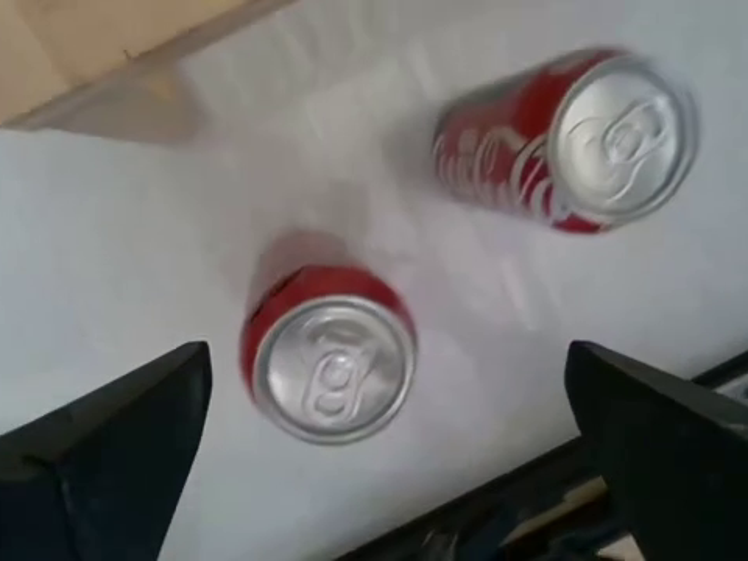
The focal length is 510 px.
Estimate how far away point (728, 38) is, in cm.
28.5
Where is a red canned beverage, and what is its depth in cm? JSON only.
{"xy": [566, 142], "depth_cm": 16.4}
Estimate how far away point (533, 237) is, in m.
0.29
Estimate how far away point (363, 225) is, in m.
0.28
